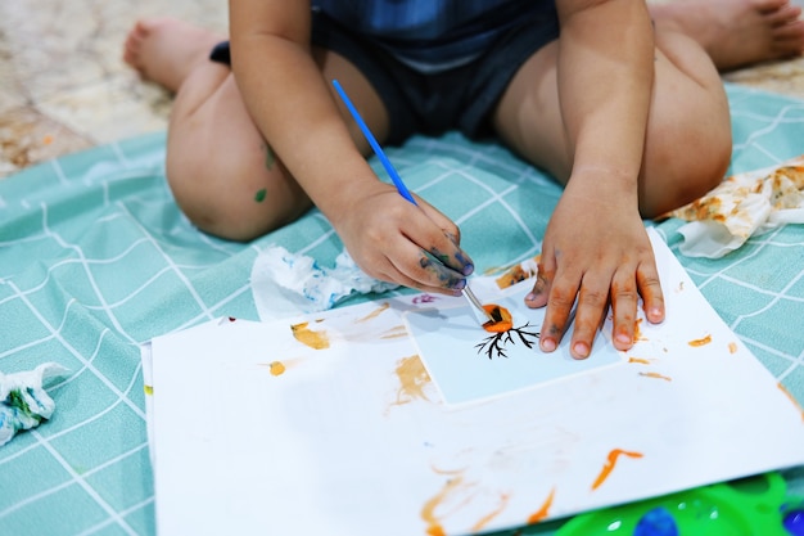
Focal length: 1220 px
how long the paintbrush is?
16.7 cm
What depth would a depth sensor at the camera report for the paintbrush?
70.6 cm
